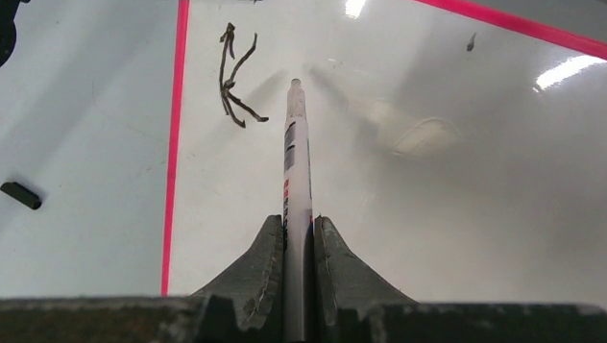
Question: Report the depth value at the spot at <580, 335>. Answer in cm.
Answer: Roughly 3.2 centimetres

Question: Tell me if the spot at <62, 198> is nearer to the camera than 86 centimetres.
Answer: Yes

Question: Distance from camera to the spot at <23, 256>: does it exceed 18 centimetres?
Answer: Yes

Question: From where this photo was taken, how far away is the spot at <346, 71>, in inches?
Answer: Roughly 8.1 inches

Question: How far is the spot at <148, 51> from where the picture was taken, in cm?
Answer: Roughly 45.8 centimetres

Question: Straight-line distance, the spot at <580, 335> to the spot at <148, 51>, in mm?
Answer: Roughly 491 millimetres

